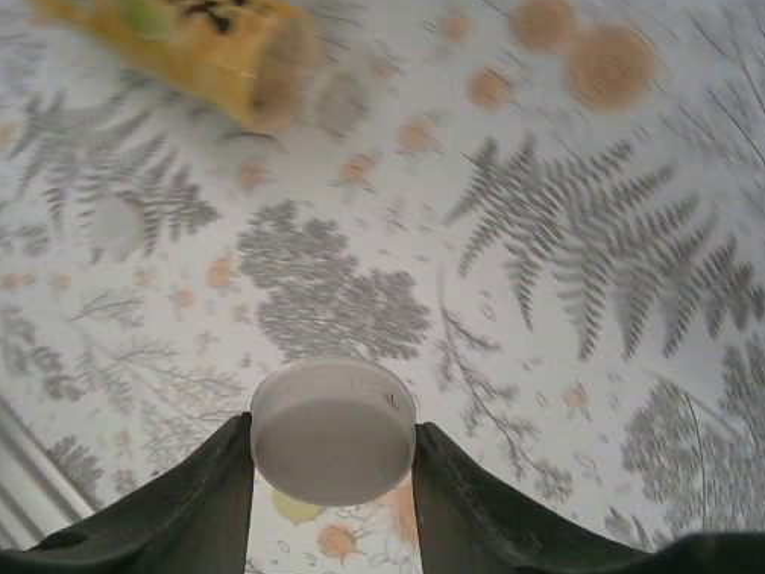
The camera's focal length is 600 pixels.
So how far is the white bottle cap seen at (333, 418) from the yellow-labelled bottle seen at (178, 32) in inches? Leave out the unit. 9.4
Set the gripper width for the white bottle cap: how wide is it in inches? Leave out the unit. 1.5
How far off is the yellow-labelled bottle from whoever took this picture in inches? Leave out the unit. 11.1
